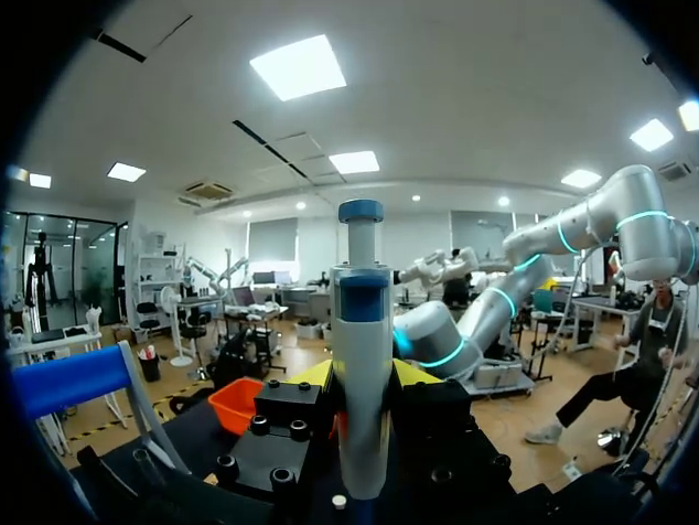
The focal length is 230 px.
(1) How far is pixel [406, 139] from me, looking through this camera? Report lengths in metres. A rough figure will do. Tell me briefly.
Solution: 2.4 metres or so.
(2) Which object has the greater depth, pixel [433, 139] or pixel [462, 122]? Tell me briefly.
Solution: Pixel [433, 139].
(3) Which one is deeper in the image, pixel [201, 315] or pixel [462, 151]? Answer in a sentence.
Solution: That's pixel [462, 151].
(4) Tell me which of pixel [314, 264] and pixel [210, 174] sits nearer to the lens. Answer in a sentence.
Solution: Pixel [210, 174] is the nearer one.
(5) From pixel [433, 139], how far is pixel [314, 264]? Report lengths in metres. A rough figure will do. Tell me briefly.
Solution: Best guess: 4.0 metres.
